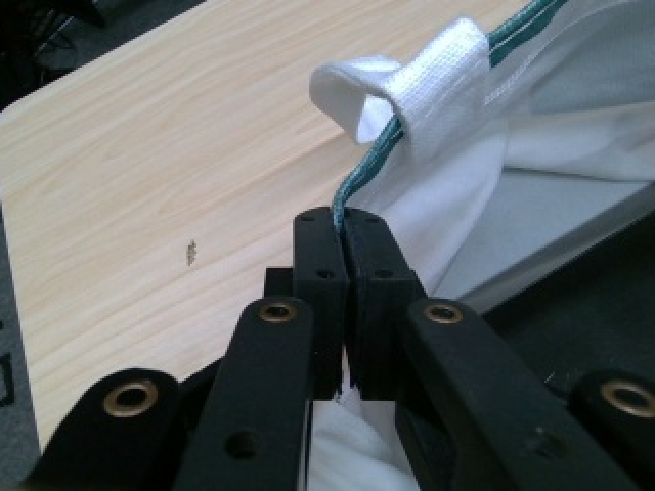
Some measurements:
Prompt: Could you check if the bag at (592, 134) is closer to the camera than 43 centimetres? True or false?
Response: True.

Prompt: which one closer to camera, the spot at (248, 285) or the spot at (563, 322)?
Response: The spot at (563, 322).

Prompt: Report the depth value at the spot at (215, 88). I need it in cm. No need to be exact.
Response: 32 centimetres.

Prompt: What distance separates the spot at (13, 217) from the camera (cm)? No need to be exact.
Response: 29 centimetres.

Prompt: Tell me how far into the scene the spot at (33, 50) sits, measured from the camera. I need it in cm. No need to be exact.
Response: 141 centimetres.

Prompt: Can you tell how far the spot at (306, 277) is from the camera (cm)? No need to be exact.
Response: 9 centimetres.

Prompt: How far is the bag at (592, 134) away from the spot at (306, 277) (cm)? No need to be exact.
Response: 20 centimetres.

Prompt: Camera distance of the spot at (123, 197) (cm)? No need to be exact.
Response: 29 centimetres.

